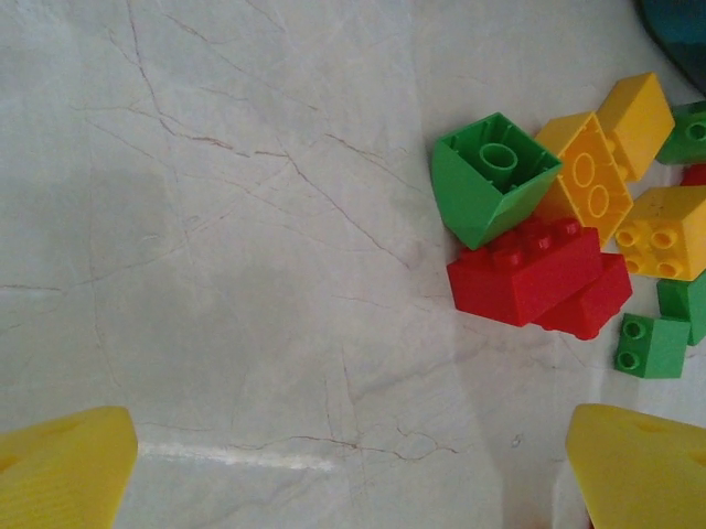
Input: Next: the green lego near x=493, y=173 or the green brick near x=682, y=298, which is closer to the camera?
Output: green lego
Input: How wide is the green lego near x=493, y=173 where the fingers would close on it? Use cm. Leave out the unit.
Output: 4.1
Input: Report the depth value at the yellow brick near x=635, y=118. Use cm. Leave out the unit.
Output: 18.9
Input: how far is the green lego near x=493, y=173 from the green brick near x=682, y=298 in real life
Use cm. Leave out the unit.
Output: 16.7
